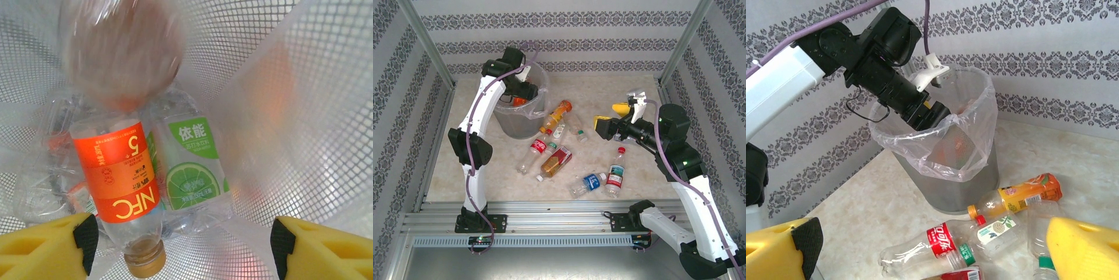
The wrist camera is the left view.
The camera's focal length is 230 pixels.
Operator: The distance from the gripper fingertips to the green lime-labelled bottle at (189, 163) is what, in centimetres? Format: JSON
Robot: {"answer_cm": 10.2}
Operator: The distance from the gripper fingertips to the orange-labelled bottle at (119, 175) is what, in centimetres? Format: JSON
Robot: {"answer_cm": 10.6}
